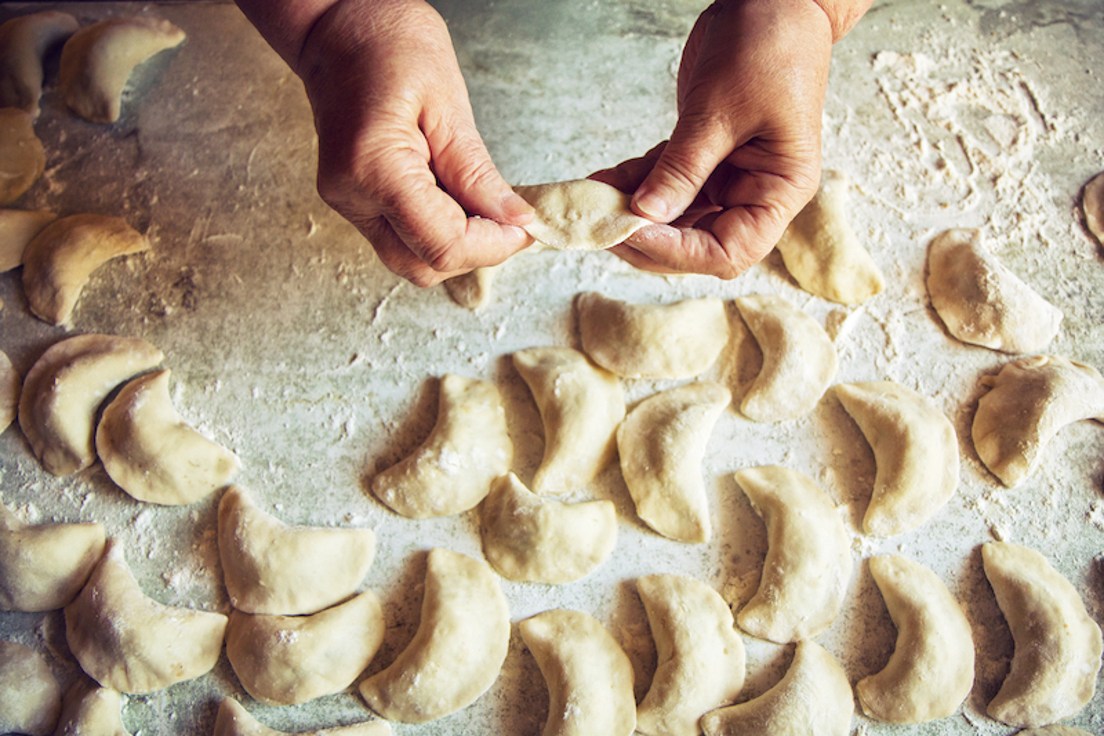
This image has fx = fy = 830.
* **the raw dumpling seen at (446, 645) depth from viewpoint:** 403 mm
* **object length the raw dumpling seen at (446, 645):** 87 mm
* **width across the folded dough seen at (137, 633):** 48 mm
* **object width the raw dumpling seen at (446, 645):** 44 mm
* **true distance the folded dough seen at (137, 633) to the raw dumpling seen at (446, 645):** 153 mm
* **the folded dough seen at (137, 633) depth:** 408 mm
